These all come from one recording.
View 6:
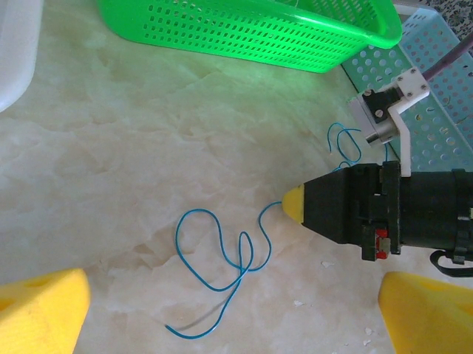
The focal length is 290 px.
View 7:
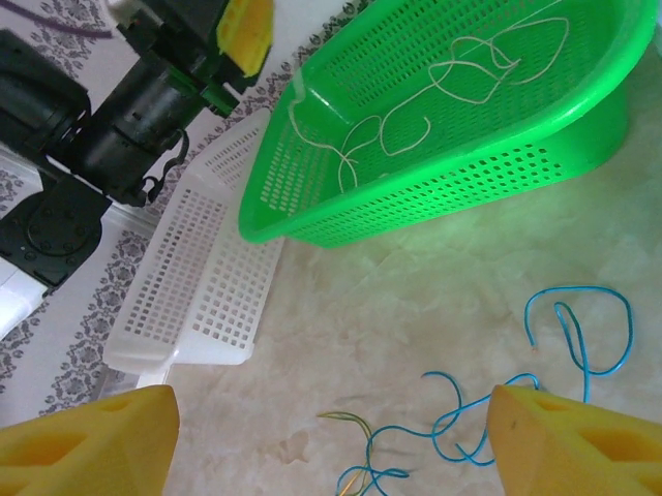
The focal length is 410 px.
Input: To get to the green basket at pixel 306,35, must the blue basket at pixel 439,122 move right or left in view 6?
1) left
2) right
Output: 1
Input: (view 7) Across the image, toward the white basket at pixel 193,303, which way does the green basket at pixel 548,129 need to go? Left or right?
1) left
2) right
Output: 1
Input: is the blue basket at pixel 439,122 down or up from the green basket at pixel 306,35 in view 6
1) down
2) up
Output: 1
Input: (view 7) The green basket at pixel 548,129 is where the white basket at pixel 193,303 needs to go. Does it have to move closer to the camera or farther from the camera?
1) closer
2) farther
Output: 1
